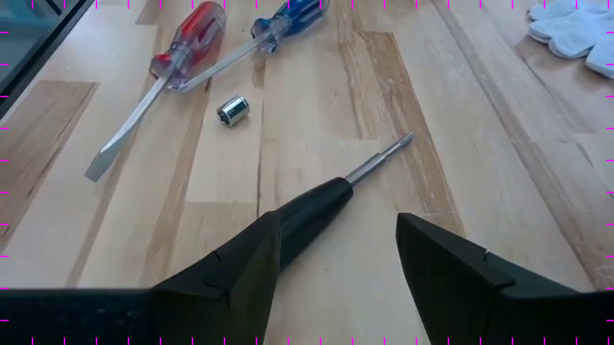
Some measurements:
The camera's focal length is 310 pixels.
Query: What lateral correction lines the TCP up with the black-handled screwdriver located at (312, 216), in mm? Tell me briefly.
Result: 10 millimetres to the left to line up with the black-handled screwdriver located at (312, 216).
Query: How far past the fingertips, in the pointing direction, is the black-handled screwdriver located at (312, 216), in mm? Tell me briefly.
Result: Estimated 57 millimetres.
